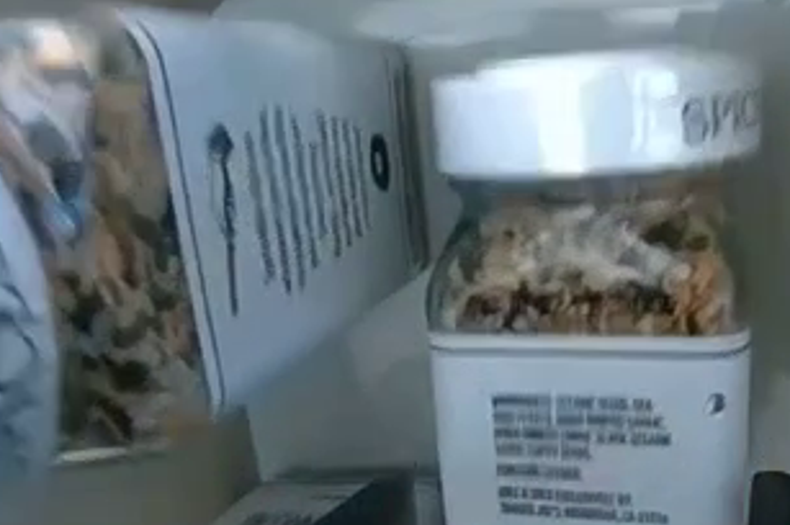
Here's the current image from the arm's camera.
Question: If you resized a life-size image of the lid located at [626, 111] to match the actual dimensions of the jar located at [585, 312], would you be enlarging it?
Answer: yes

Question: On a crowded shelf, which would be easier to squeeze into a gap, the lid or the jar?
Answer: the lid

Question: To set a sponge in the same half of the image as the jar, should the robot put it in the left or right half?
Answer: right

